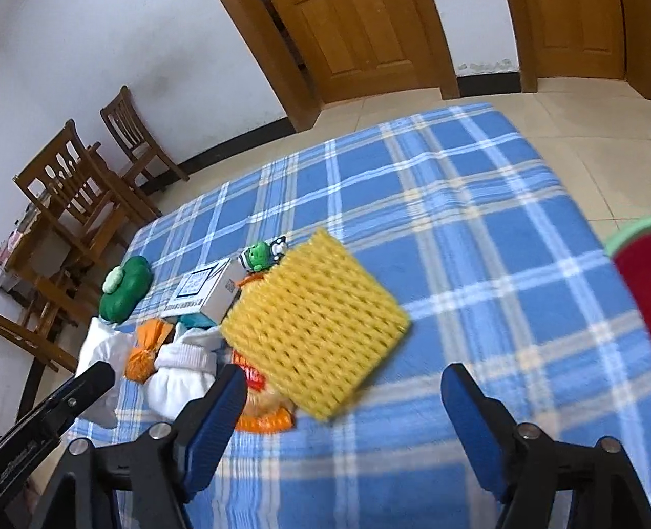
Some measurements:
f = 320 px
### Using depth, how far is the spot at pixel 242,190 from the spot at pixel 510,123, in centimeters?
31.6

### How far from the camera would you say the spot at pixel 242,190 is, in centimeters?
37.4

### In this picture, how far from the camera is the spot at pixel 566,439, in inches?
3.9

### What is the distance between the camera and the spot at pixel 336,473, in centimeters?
13.8

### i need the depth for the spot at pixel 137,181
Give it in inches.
91.2

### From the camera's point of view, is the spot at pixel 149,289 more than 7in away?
yes

